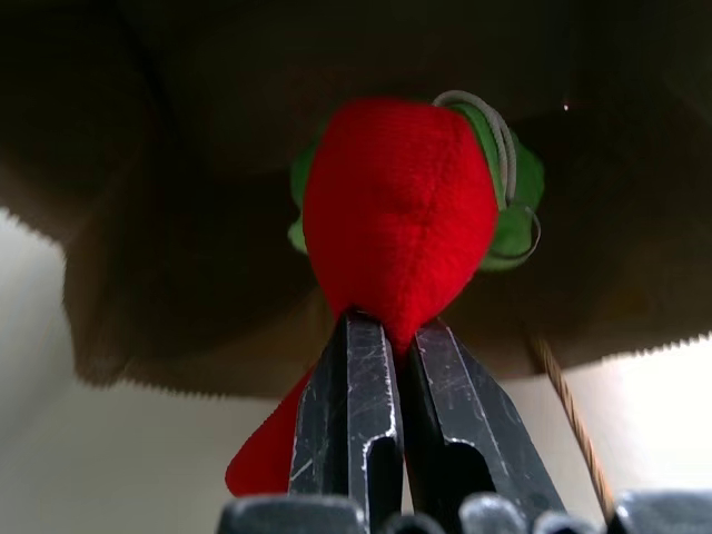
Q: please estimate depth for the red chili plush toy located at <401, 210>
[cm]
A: 8.2 centimeters.
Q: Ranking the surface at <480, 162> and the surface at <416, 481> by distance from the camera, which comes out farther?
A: The surface at <480, 162>.
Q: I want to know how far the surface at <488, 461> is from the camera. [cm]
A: 5.7 centimeters.
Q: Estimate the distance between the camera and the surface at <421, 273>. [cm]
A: 7.8 centimeters.
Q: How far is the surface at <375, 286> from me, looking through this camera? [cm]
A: 7.8 centimeters.
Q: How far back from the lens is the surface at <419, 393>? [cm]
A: 6.6 centimeters.
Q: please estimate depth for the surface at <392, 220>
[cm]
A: 8.1 centimeters.
